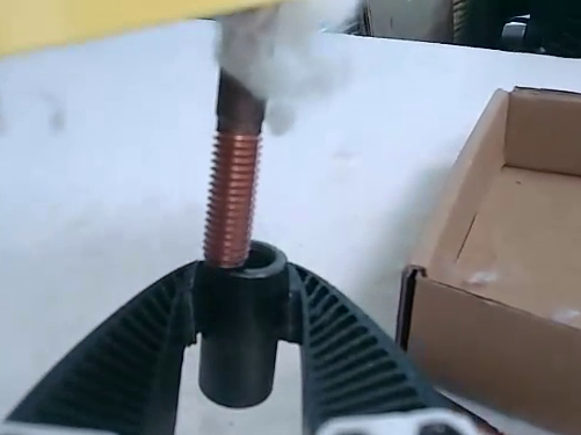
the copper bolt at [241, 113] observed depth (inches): 4.1
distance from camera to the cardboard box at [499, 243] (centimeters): 22.8
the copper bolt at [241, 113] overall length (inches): 1.6
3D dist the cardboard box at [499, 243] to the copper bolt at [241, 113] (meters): 0.168
